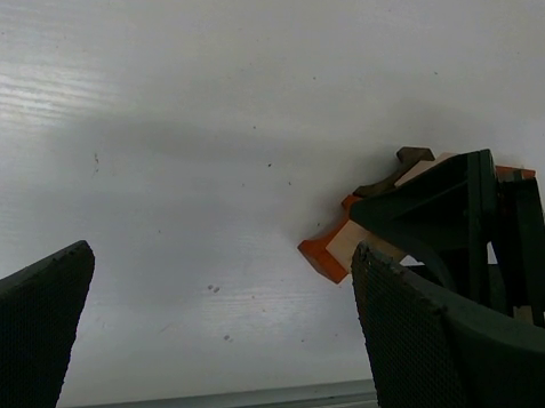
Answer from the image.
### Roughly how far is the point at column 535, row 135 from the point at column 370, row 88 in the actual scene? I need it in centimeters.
~18.7 centimetres

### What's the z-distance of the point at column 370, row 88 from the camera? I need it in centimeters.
~34.8 centimetres

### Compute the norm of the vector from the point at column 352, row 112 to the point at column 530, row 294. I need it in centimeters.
~19.3 centimetres

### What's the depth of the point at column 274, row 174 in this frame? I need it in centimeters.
~32.6 centimetres

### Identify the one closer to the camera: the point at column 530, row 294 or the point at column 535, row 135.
the point at column 530, row 294

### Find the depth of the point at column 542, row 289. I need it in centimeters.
~18.9 centimetres

